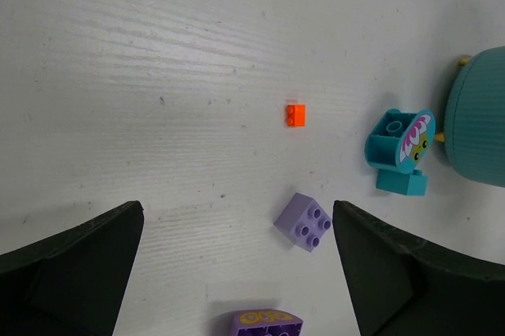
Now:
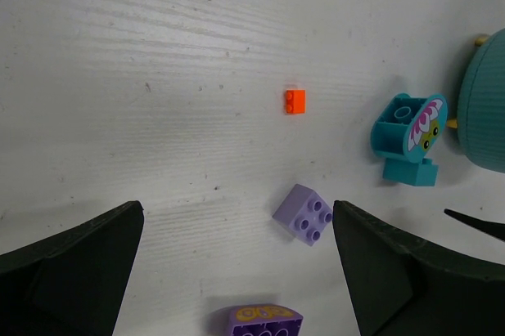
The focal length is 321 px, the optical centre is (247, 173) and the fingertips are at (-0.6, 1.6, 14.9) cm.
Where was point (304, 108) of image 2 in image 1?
[304, 121]
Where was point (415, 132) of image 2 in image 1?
[406, 144]
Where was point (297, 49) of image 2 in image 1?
[298, 67]
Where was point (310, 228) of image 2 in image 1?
[310, 234]
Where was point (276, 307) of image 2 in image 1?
[277, 312]
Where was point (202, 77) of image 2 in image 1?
[212, 92]
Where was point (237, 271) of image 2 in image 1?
[241, 276]
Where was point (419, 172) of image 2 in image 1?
[410, 183]
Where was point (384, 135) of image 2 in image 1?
[377, 147]
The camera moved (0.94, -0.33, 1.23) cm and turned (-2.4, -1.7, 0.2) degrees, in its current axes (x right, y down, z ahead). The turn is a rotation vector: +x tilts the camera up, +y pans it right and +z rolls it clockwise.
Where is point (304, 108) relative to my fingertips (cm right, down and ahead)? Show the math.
Match in image 1: (304, 121)
Lens distortion: small
With the camera's turn undone = (304, 121) rotated by (2.4, 1.7, -0.2) degrees = (314, 107)
Shift in x = 314 − 304 = 10 px
Pixels from centre = 314 − 247 = 67 px
Depth = (focal length × move right − pixels from centre × move ahead) ÷ shift = (321 × 0.94 − 67 × 1.23) ÷ 10 = (301.74 − 82.41) ÷ 10 = 219.33 ÷ 10 = 21.9 cm
Right of the camera = (x − centre x) × depth ÷ focal length = (304 − 247) × 21.9 ÷ 321 = 3.9 cm
Down from the camera = (y − centre y) × depth ÷ focal length = (108 − 173) × 21.9 ÷ 321 = -4.4 cm
Offset = (right, down, depth) − fingertips = (3.9, -4.4, 21.9) − (-0.6, 1.6, 14.9) = (4.5, -6.0, 7.0) cm
Would the fingertips close on that exact spot? no
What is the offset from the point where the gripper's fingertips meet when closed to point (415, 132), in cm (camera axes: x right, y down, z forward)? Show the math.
Match in image 1: (406, 144)
Lens distortion: small
With the camera's turn undone = (406, 144) rotated by (2.4, 1.7, -0.2) degrees = (419, 129)
Shift in x = 419 − 415 = 4 px, too small to triangulate
Depth ≈ 25.0 cm
Right of the camera = (x − centre x) × depth ÷ focal length = (415 − 247) × 25.0 ÷ 321 = 13.1 cm
Down from the camera = (y − centre y) × depth ÷ focal length = (132 − 173) × 25.0 ÷ 321 = -3.2 cm
Offset = (right, down, depth) − fingertips = (13.1, -3.2, 25.0) − (-0.6, 1.6, 14.9) = (13.7, -4.8, 10.1) cm
Would the fingertips close on that exact spot? no
